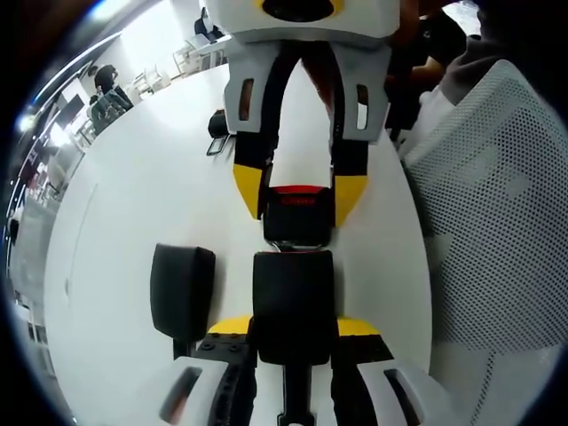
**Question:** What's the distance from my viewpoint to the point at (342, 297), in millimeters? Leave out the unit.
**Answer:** 129

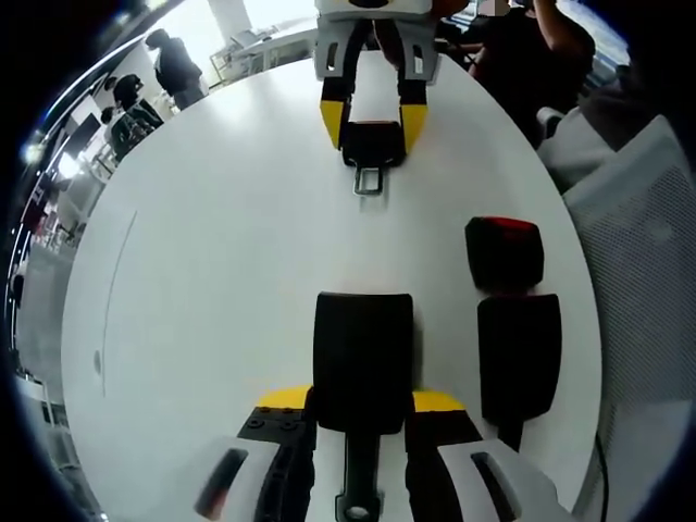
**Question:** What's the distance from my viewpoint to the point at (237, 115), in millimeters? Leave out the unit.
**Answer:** 256

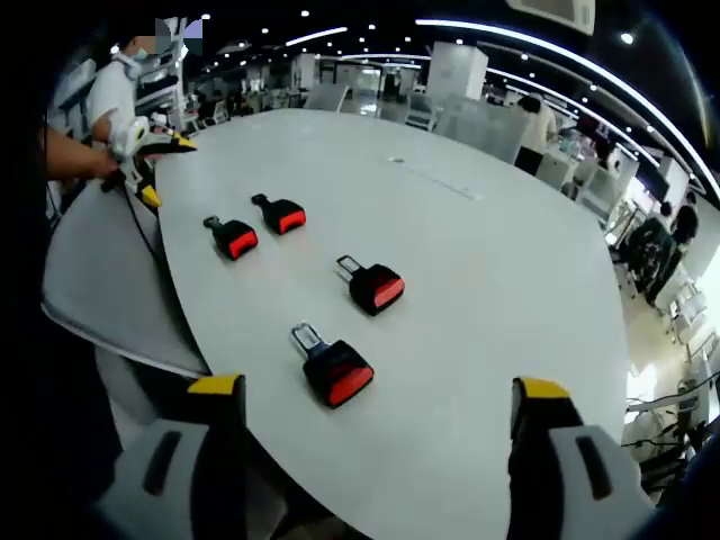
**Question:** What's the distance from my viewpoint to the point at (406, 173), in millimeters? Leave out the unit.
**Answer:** 552

